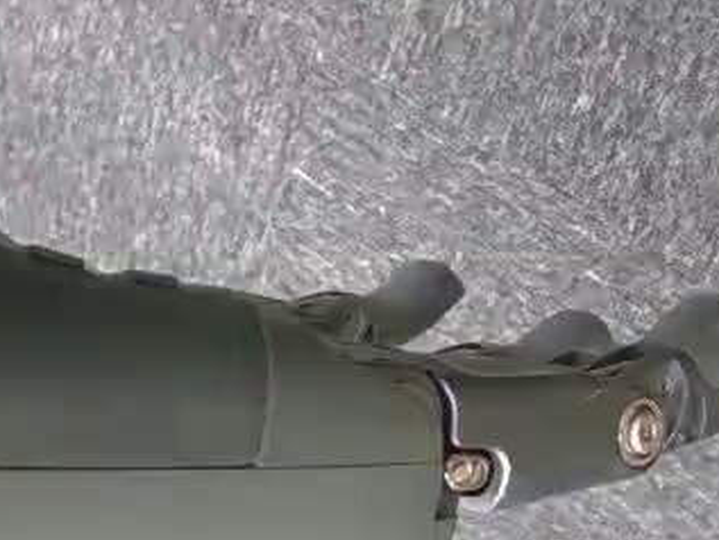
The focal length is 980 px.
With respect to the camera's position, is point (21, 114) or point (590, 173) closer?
point (590, 173)

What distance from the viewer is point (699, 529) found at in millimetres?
658

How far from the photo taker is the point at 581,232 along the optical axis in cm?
62.6

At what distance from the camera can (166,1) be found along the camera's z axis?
75.4 centimetres

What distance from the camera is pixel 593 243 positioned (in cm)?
62.5

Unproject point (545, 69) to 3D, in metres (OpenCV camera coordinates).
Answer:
(0.116, -0.125, 0.597)

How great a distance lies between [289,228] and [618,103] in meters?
0.296

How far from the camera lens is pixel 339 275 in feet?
2.514

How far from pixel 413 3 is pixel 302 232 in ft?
0.697

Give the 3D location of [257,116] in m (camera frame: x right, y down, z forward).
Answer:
(-0.073, -0.115, 0.751)

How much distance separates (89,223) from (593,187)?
1.567 feet

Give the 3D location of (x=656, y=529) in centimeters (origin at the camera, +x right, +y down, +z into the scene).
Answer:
(20.9, 18.4, 68.1)

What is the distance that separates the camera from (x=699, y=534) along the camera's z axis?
0.659 meters

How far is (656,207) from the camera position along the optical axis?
588 mm

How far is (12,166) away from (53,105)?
0.092 meters

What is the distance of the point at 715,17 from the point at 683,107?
58mm

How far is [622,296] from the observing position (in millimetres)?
626

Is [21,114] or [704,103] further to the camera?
[21,114]

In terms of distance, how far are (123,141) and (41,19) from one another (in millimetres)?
116

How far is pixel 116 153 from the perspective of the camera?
85.1 cm
